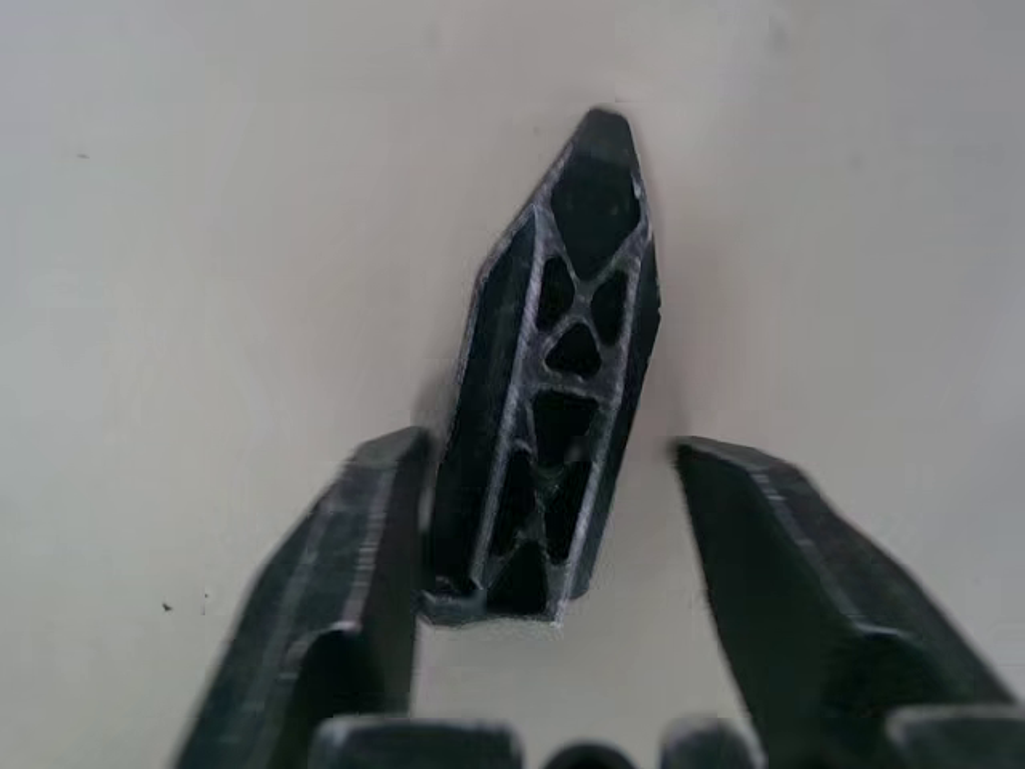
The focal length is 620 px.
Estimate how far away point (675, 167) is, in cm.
9.5
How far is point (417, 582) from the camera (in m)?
0.084
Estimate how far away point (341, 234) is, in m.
0.094
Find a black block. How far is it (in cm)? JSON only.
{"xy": [564, 311], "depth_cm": 8.3}
